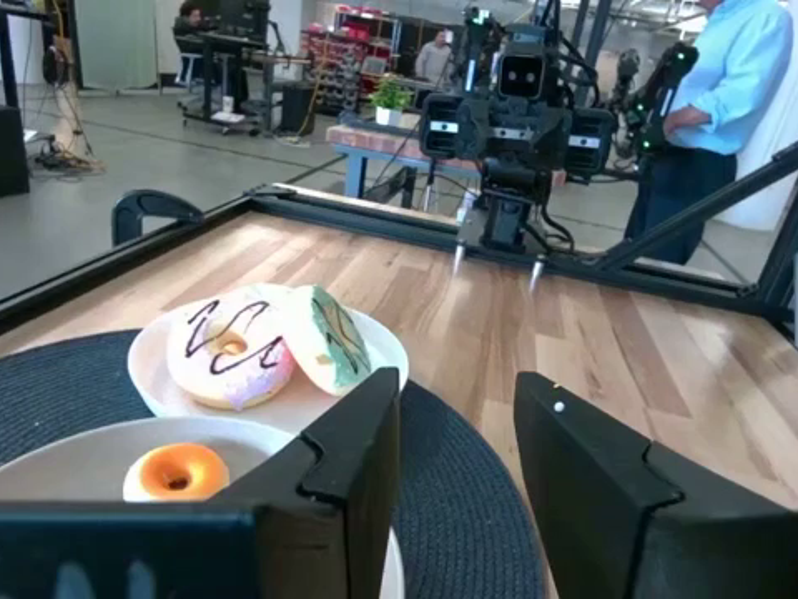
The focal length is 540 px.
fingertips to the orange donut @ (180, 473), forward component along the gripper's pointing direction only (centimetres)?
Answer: 13.0 centimetres ahead.
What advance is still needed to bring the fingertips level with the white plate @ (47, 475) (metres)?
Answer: 0.119 metres ahead.
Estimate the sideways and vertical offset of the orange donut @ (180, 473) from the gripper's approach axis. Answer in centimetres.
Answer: The gripper should go 13.3 centimetres to the left and 11.8 centimetres down.
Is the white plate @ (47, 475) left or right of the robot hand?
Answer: My answer: left.
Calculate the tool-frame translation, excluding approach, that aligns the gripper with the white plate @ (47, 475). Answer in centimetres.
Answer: The in-plane displacement from the gripper axis to the white plate @ (47, 475) amounts to 19.2 centimetres to the left and 11.1 centimetres down.
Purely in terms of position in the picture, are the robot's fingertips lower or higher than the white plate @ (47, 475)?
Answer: In the picture, the robot's fingertips appear higher than the white plate @ (47, 475).
